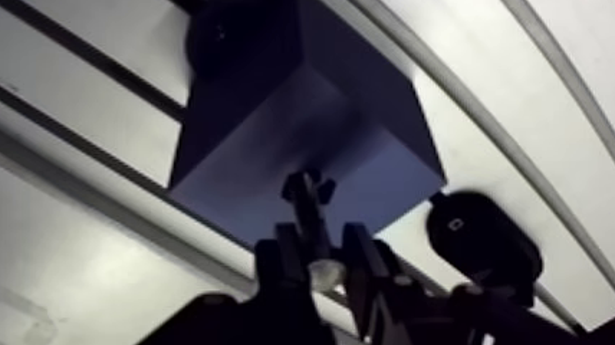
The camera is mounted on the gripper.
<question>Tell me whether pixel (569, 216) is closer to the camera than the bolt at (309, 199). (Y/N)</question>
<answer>N</answer>
